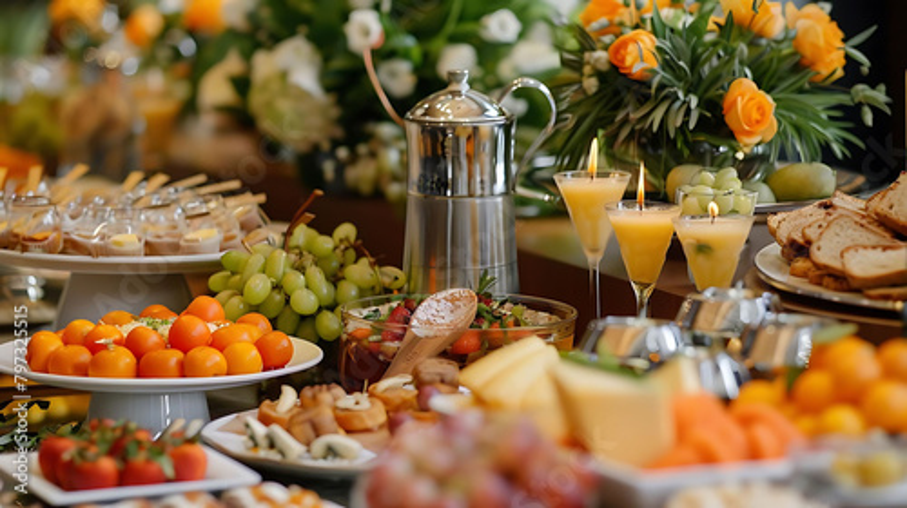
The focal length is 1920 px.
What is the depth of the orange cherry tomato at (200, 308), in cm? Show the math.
Edges: (185, 308), (225, 320)
Real size ≈ 4.2 cm
Apparent size = √((225 − 185)² + (320 − 308)²) = 42 px
Distance from the camera = focal length × real size ÷ apparent size = 1920 × 4.2 ÷ 42 = 192.0 cm
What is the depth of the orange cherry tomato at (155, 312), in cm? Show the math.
Edges: (141, 312), (177, 314)
Real size ≈ 3.8 cm
Apparent size = √((177 − 141)² + (314 − 312)²) = 36 px
Distance from the camera = focal length × real size ÷ apparent size = 1920 × 3.8 ÷ 36 = 202.7 cm
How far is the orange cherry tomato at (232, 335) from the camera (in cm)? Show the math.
Edges: (210, 344), (260, 332)
Real size ≈ 5.0 cm
Apparent size = √((260 − 210)² + (344 − 332)²) = 51 px
Distance from the camera = focal length × real size ÷ apparent size = 1920 × 5.0 ÷ 51 = 188.2 cm
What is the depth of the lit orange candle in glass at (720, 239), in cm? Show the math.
Edges: (714, 189), (714, 287)
Real size ≈ 9.1 cm
Apparent size = 287 − 189 = 98 px
Distance from the camera = focal length × real size ÷ apparent size = 1920 × 9.1 ÷ 98 = 178.3 cm
